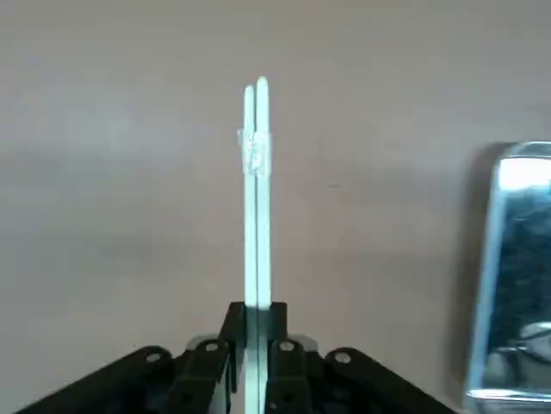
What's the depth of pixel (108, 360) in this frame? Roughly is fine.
Somewhere near 34 cm.
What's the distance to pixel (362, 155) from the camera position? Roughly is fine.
30 cm from the camera.
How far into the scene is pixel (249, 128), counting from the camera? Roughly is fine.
Pixel (249, 128) sits about 14 cm away.
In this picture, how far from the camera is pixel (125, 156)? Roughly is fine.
31 cm or so.
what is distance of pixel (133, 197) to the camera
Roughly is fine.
The depth is 31 cm.
